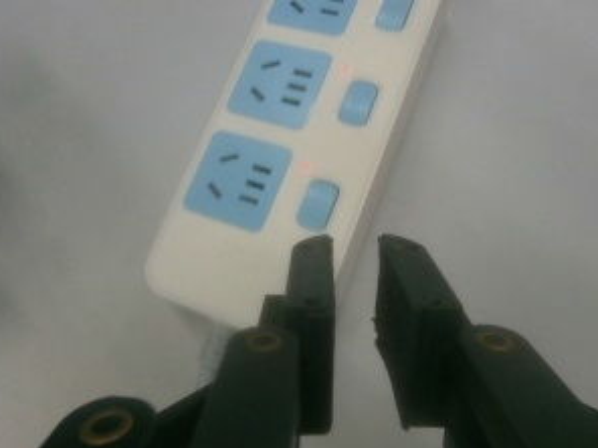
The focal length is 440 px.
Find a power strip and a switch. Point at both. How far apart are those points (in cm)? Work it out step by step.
Power strip: at (285, 174), depth ≈ 16.2 cm
Switch: at (322, 194), depth ≈ 15.8 cm
Difference across the image ≈ 1.5 cm
Depth difference = 16.2 - 15.8 = 0.4 cm
Total distance = √(difference across the image² + depth difference²) = √(1.5² + 0.4²) = 1.6 cm
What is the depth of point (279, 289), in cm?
15.1
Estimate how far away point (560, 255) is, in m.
0.167
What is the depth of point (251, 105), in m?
0.170
